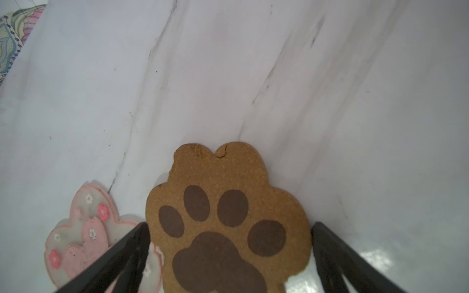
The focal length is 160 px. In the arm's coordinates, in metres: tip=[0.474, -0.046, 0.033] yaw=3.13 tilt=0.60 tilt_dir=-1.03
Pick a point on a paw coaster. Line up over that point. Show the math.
Paw coaster: pixel (230, 226)
Where the gripper would land: (233, 221)
Gap right in the image ≈ -0.002 m
Gap up in the image ≈ -0.004 m
Image right, in the arm's axes = (cos(yaw), sin(yaw)) = (cos(3.13), sin(3.13)) = (-1.000, 0.012)
Image up, in the arm's axes = (-sin(yaw), cos(yaw)) = (-0.012, -1.000)
Move = gap right * image right + gap up * image up = -0.002 * (-1.000, 0.012) + (-0.004) * (-0.012, -1.000) = (0.002, 0.004) m
New position = tip + move = (0.474, -0.046) + (0.002, 0.004) = (0.476, -0.042) m
Distance to move = sqrt(0.002^2 + 0.004^2) = 0.004 m
Lined up already (within 0.02 m)? 0.004 < 0.02, so yes
